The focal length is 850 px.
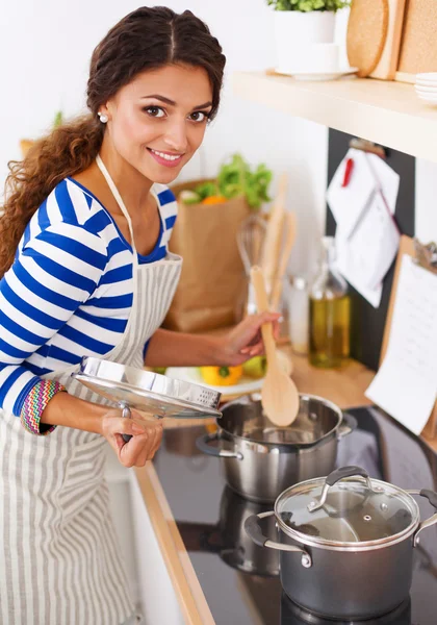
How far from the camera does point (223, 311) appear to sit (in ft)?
6.62

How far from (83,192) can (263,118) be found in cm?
104

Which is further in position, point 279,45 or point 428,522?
point 279,45

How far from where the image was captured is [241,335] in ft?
4.76

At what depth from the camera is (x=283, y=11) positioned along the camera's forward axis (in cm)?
130

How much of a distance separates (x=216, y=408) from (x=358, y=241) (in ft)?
2.57

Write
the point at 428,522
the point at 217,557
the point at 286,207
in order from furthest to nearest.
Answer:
the point at 286,207 → the point at 217,557 → the point at 428,522

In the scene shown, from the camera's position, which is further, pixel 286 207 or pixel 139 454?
pixel 286 207

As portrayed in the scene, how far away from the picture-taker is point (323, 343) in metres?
1.83

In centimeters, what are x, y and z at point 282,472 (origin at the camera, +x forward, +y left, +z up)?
(125, -9, -23)

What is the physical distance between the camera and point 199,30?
1115 millimetres

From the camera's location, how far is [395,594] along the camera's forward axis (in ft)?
3.34

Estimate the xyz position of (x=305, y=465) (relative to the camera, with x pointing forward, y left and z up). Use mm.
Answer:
(1241, -127, -222)

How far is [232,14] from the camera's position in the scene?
1987mm

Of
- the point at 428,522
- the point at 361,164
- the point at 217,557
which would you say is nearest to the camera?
the point at 428,522

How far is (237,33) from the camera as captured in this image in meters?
2.01

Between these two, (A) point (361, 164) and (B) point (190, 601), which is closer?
(B) point (190, 601)

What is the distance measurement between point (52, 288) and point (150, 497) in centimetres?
46

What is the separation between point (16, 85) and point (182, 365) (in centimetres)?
88

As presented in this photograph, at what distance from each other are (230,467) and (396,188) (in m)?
0.65

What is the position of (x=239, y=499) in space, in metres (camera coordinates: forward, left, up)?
(1.34, -0.03, -0.29)

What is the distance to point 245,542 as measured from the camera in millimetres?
1232

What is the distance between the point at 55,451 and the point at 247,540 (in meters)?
0.31
